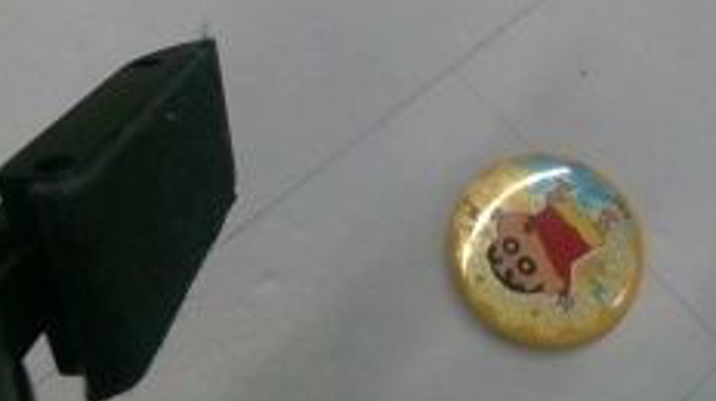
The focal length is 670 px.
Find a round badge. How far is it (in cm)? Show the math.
Location: (544, 226)
Edges: (449, 249), (640, 249)
Span in pixels = 640 - 449 = 191 px
Real span ~ 4.2 cm
Depth = focal length * real span / span in pixels = 670 * 4.2 / 191 = 14.7 cm
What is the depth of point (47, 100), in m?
0.171
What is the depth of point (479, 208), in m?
0.151
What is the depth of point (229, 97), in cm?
17.0
